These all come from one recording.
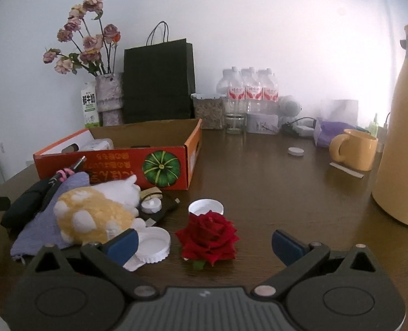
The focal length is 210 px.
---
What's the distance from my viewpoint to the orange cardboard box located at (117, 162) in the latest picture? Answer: approx. 30.4 cm
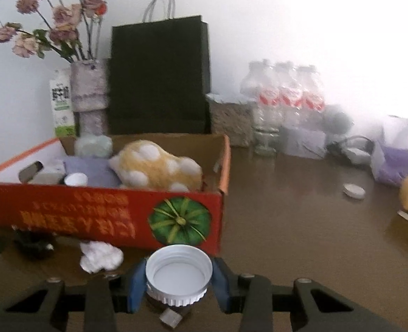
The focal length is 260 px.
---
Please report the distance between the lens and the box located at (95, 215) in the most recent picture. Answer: approx. 24.6 cm
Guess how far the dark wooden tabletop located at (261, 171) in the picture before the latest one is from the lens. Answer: approx. 37.9 cm
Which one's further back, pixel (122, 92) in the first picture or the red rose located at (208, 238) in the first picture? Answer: pixel (122, 92) in the first picture
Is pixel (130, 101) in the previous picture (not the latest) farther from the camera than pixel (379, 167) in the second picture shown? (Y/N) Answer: Y
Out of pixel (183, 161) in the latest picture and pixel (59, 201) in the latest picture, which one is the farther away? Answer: pixel (183, 161) in the latest picture
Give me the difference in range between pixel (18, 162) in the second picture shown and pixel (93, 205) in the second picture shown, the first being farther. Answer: approx. 10.4 cm
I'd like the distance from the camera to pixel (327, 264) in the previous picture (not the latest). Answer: approx. 7.0 cm
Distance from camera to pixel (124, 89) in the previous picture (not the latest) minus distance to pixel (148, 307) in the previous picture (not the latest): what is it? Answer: approx. 64.7 cm
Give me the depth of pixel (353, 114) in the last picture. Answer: approx. 66.1 cm
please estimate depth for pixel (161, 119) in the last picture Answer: approx. 65.0 cm
